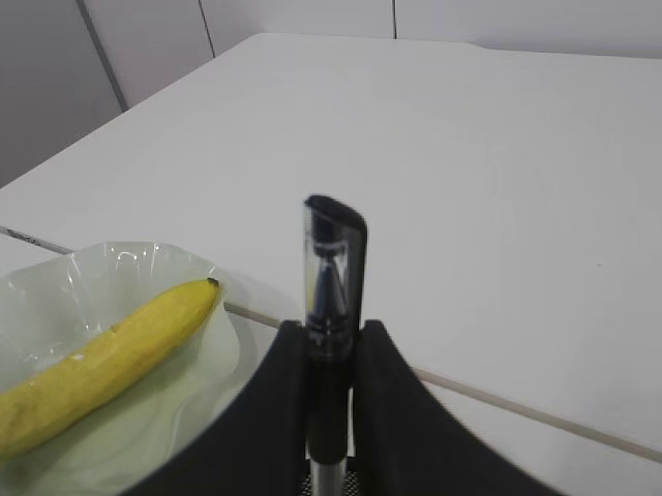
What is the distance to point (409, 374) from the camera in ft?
0.29

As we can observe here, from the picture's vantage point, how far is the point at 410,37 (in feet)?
2.67

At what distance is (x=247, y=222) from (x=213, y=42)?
720 millimetres

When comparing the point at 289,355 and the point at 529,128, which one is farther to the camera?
the point at 529,128

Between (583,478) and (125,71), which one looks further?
(125,71)

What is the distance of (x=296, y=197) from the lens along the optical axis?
0.52 m

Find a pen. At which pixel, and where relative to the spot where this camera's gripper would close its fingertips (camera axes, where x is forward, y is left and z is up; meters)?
[333,311], offset (-0.016, -0.001, 0.008)

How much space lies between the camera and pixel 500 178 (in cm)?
49.2

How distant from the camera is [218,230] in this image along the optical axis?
49.4 centimetres

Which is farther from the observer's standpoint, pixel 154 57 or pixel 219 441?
pixel 154 57

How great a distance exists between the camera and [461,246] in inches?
16.74

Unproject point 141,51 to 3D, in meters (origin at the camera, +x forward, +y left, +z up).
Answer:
(1.230, 0.462, 0.427)

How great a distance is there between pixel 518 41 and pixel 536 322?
0.52 metres

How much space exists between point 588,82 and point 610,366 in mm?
418

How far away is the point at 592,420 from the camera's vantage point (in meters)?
0.29

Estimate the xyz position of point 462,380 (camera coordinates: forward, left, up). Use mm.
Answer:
(327, -83, -98)

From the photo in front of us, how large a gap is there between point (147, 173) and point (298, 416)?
57.7 cm

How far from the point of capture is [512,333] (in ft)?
1.15
